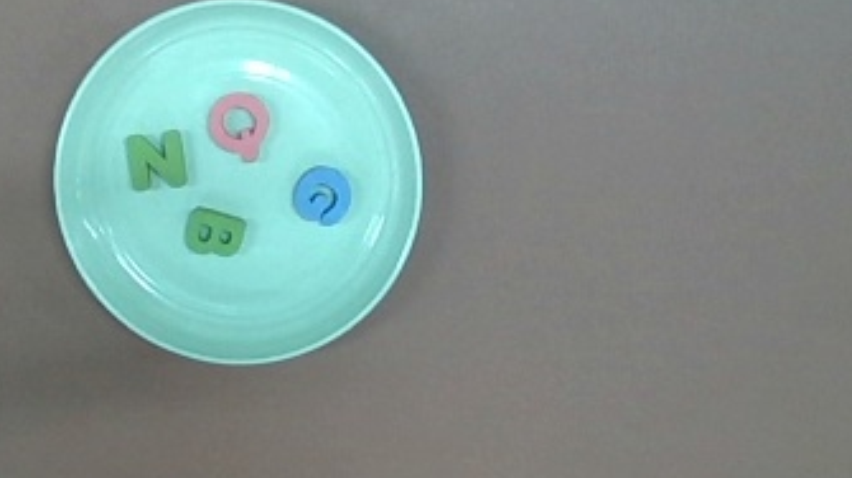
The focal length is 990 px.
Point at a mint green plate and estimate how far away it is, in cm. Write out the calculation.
Pixel: (235, 260)
Endpoints: (54, 180), (420, 180)
Span in the image = 420 - 54 = 366 px
Actual span ≈ 19.8 cm
Distance from the camera = focal length × actual span / span in the image = 990 × 19.8 / 366 = 53.6 cm
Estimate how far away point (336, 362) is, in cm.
58.2
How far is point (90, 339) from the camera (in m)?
0.578
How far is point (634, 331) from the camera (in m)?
0.578
